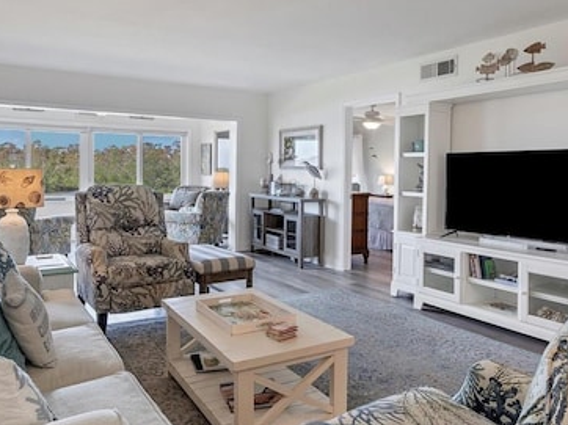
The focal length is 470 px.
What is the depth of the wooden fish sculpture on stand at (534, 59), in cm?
342.7
